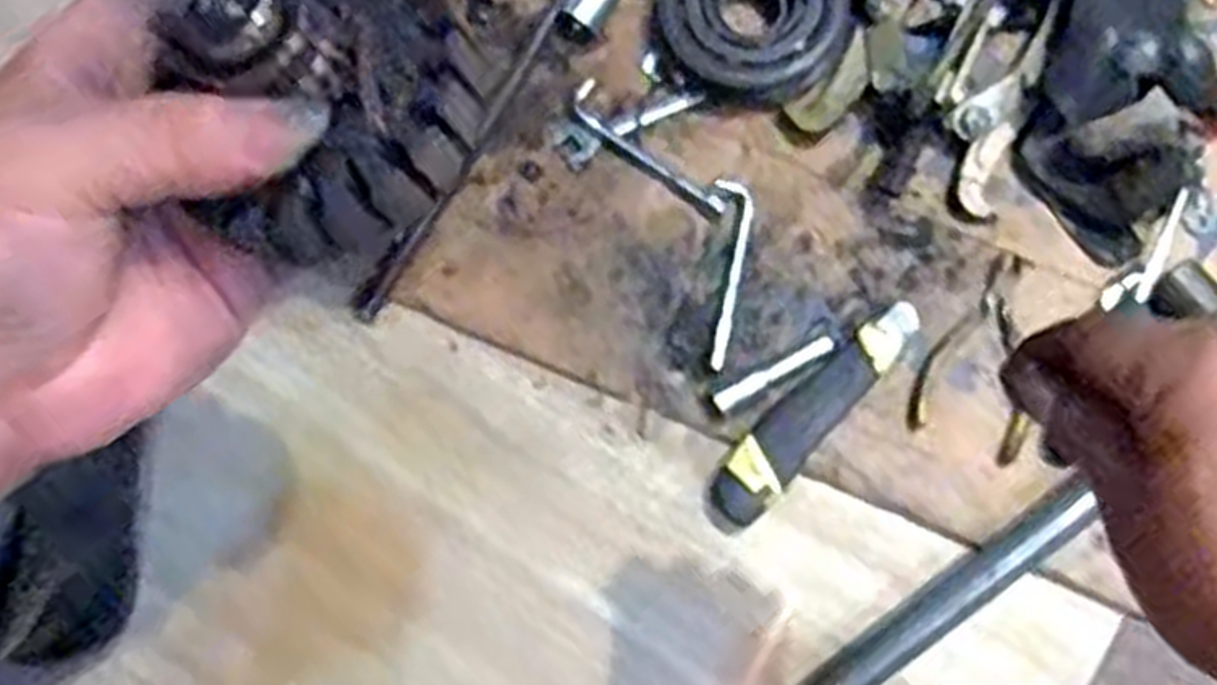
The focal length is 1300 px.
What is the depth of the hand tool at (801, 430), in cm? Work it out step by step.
Edge pixels: (908, 303), (714, 519)
Physical size across the view ≈ 16.8 cm
Size in the image = √((908 - 714)² + (519 - 303)²) = 290 px
Depth = focal length × physical size / size in the image = 1300 × 16.8 / 290 = 75.3 cm
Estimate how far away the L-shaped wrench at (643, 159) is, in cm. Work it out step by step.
Edge pixels: (575, 91), (719, 219)
Physical size across the view ≈ 11.6 cm
Size in the image = √((719 - 575)² + (219 - 91)²) = 193 px
Depth = focal length × physical size / size in the image = 1300 × 11.6 / 193 = 78.1 cm
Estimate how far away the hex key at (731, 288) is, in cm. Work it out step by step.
Edge pixels: (727, 179), (720, 374)
Physical size across the view ≈ 11.5 cm
Size in the image = √((727 - 720)² + (374 - 179)²) = 195 px
Depth = focal length × physical size / size in the image = 1300 × 11.5 / 195 = 76.7 cm
